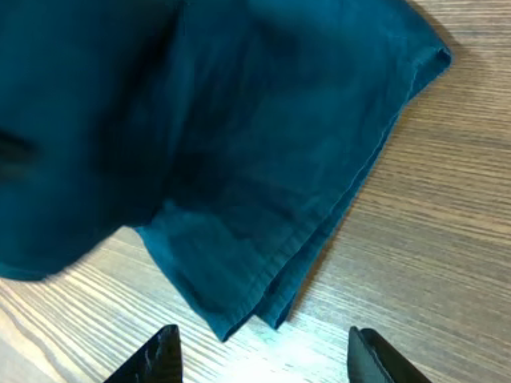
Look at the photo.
Q1. How far away is the shorts at (x=253, y=217) from the hand's fingertips, in cm?
A1. 23 cm

